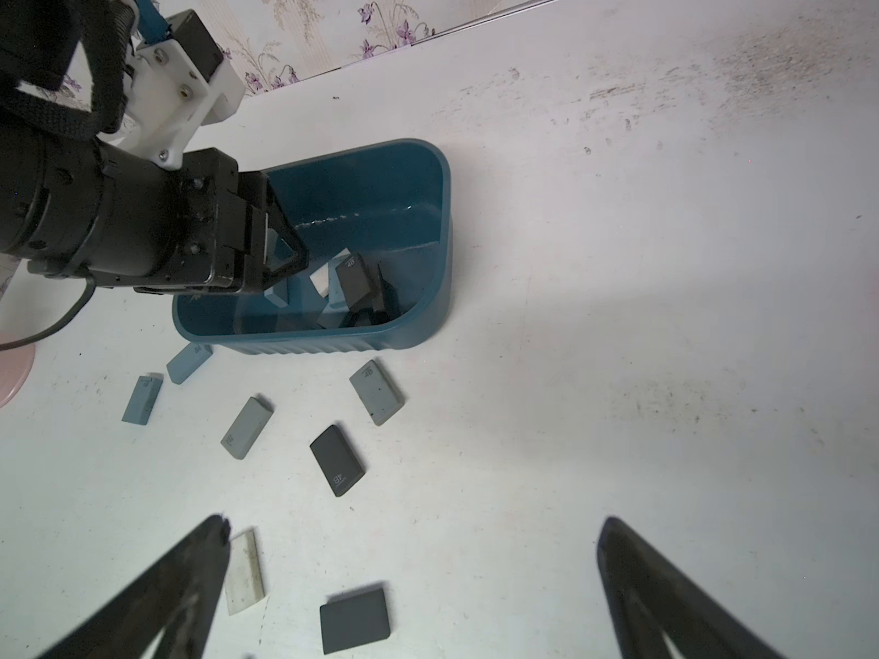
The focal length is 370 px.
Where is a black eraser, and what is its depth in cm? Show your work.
Pixel: (342, 470)
Edges: (321, 433), (351, 486)
Span in the image = √((351 − 321)² + (486 − 433)²) = 61 px
Real span ≈ 4.5 cm
Distance = focal length × real span ÷ span in the image = 370 × 4.5 ÷ 61 = 27.3 cm
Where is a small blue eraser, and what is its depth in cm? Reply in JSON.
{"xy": [144, 394], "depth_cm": 37.4}
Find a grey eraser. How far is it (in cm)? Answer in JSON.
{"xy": [254, 415], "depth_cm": 32.3}
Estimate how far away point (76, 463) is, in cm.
38.0
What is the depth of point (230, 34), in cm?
51.1
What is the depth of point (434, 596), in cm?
23.7
